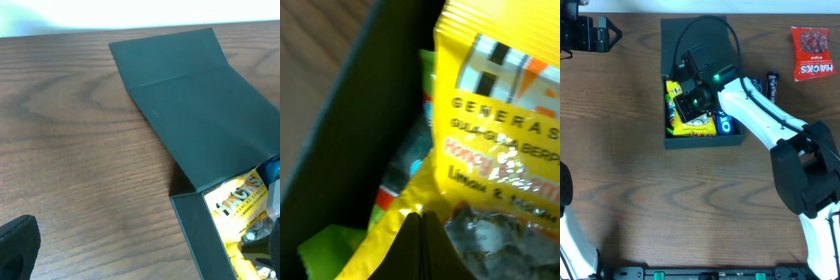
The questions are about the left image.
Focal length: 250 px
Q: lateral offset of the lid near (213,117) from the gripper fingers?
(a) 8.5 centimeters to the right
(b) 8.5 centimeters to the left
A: (a)
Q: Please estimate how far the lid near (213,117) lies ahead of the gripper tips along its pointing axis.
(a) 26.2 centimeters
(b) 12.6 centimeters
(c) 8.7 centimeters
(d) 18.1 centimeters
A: (a)
